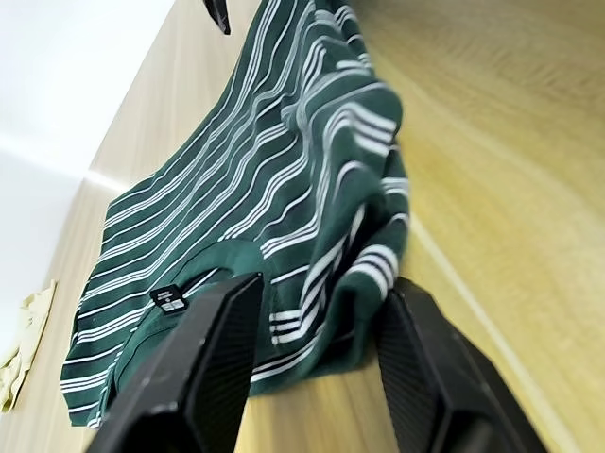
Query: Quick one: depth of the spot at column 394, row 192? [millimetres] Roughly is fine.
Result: 94 mm.
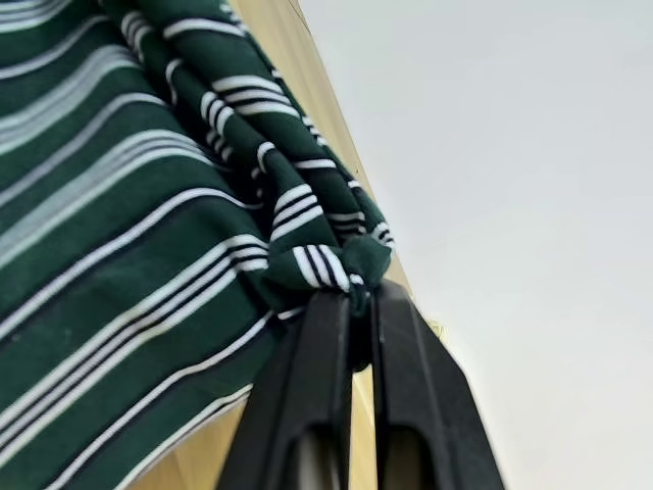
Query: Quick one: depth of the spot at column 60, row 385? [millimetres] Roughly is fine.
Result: 100 mm.
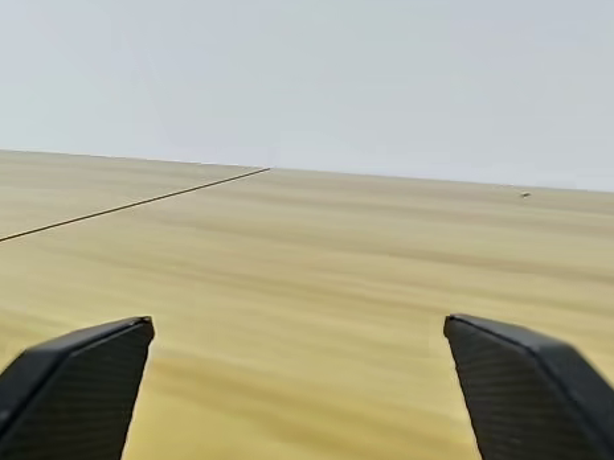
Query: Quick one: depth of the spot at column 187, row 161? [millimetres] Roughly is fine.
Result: 680 mm.
